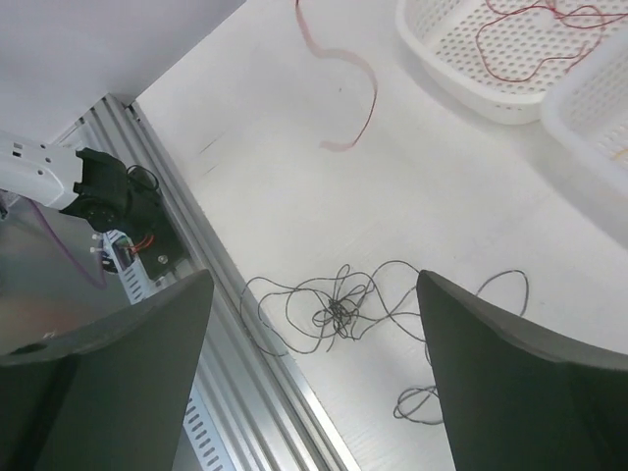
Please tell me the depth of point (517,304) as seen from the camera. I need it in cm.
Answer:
40.2 centimetres
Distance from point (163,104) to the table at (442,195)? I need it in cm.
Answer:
50.9 centimetres
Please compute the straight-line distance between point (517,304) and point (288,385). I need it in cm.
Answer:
27.2 centimetres
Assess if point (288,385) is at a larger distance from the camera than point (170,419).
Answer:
yes
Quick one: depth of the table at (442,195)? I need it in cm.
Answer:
46.2 centimetres
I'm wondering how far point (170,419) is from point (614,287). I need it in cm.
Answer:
43.5 centimetres
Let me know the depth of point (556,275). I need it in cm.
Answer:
39.9 centimetres
